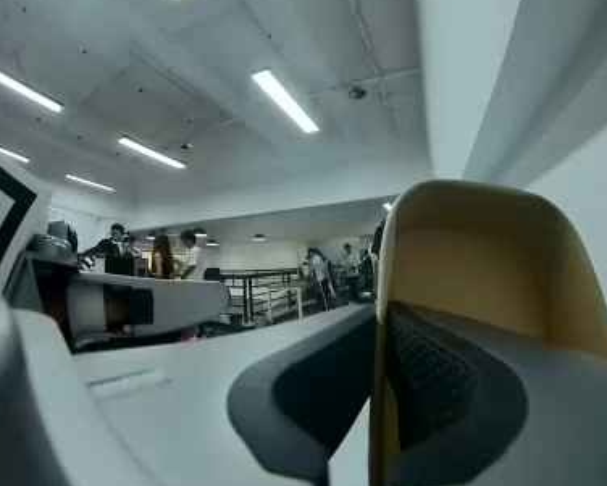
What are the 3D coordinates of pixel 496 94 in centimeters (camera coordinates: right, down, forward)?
(39.4, -31.1, 34.2)

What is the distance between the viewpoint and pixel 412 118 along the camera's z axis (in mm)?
2968

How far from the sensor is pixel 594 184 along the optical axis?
9.43 inches

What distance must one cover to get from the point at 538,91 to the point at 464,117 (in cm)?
34.5

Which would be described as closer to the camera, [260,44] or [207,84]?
[260,44]

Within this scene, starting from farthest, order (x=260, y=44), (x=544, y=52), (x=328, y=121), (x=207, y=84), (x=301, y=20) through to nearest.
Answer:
(x=328, y=121)
(x=207, y=84)
(x=260, y=44)
(x=301, y=20)
(x=544, y=52)

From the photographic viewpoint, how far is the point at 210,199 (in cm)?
545.7

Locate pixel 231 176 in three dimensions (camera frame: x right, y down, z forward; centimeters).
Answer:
(-154.8, -133.1, 520.1)

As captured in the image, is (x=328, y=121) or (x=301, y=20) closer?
(x=301, y=20)

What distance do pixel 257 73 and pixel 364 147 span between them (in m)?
2.445

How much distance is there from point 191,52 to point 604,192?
3417 millimetres

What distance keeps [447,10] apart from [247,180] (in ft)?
15.835

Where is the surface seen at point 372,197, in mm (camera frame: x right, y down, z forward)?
(1095, -726, 3836)

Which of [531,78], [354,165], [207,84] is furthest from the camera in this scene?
[354,165]

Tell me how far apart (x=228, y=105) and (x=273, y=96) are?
130.2 cm

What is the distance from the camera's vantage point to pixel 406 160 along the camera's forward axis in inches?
140.43

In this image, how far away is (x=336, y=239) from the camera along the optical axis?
5.855m

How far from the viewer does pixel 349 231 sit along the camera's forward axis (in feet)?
18.749

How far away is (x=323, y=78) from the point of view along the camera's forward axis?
97.76 inches

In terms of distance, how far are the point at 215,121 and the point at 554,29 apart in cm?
437.7

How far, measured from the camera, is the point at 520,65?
9.77 inches

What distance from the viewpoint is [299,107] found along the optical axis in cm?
256.3

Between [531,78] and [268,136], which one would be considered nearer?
[531,78]
